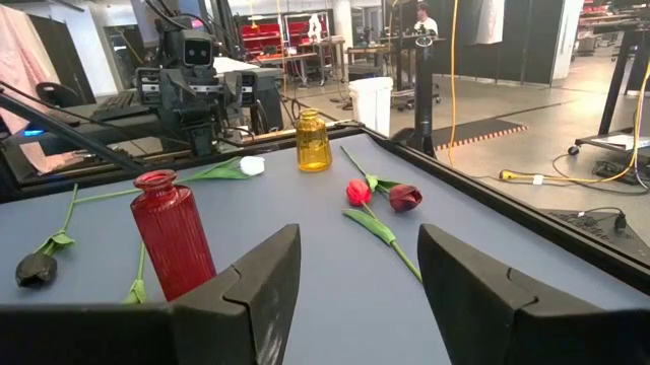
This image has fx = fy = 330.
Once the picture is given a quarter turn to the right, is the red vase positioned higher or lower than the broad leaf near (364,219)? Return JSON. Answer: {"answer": "higher"}
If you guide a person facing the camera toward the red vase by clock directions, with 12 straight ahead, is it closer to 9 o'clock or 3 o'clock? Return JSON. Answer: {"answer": "3 o'clock"}
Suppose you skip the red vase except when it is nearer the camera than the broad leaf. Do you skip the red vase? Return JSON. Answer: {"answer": "no"}
